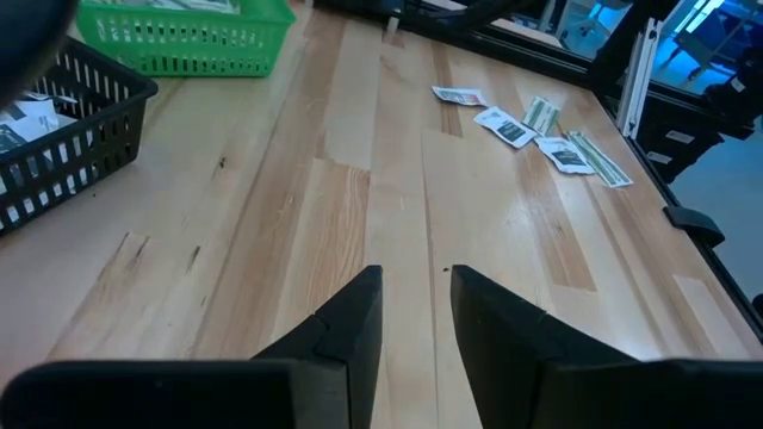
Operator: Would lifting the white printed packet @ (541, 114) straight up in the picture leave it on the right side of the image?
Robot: yes
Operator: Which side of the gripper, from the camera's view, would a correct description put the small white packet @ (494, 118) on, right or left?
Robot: right
